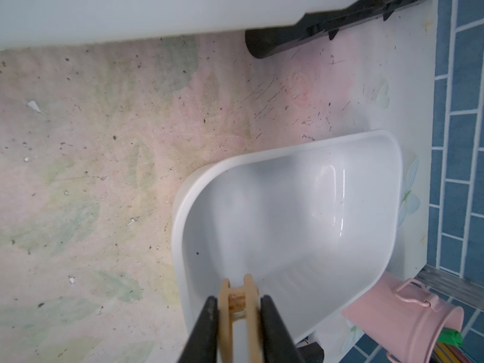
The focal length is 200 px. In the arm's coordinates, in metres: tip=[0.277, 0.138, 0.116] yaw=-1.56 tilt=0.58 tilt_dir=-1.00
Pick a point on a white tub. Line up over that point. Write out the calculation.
White tub: at (286, 219)
Spot straight below the gripper: (180, 230)
Gap right in the image: about 0.118 m
Gap up in the image: about -0.005 m (measured in the arm's xy plane; from this camera angle, the point appears above the landing spot)
Image right, in the arm's axes = (cos(yaw), sin(yaw)) = (cos(-1.56), sin(-1.56)) = (0.011, -1.000)
Image up, in the arm's axes = (-sin(yaw), cos(yaw)) = (1.000, 0.011)
Move = gap right * image right + gap up * image up = 0.118 * (0.011, -1.000) + (-0.005) * (1.000, 0.011) = (-0.004, -0.118) m
Target = tip + move = (0.277, 0.138) + (-0.004, -0.118) = (0.273, 0.020) m
Distance to move = sqrt((-0.004)^2 + (-0.118)^2) = 0.118 m
Lined up to begin with (within 0.02 m)? 0.118 >= 0.02, so no
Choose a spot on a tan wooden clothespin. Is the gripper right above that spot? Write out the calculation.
Tan wooden clothespin: at (225, 301)
Spot straight below the gripper: (180, 230)
Gap right in the image: about -0.009 m (measured in the arm's xy plane; from this camera angle, the point appears right of the landing spot)
Gap up in the image: about 0.009 m (measured in the arm's xy plane; from this camera angle, the point appears below the landing spot)
Image right, in the arm's axes = (cos(yaw), sin(yaw)) = (cos(-1.56), sin(-1.56)) = (0.011, -1.000)
Image up, in the arm's axes = (-sin(yaw), cos(yaw)) = (1.000, 0.011)
Move = gap right * image right + gap up * image up = -0.009 * (0.011, -1.000) + 0.009 * (1.000, 0.011) = (0.009, 0.009) m
Target = tip + move = (0.277, 0.138) + (0.009, 0.009) = (0.286, 0.147) m
Distance to move = sqrt(0.009^2 + 0.009^2) = 0.013 m
Lined up (within 0.02 m)? 0.013 < 0.02, so yes
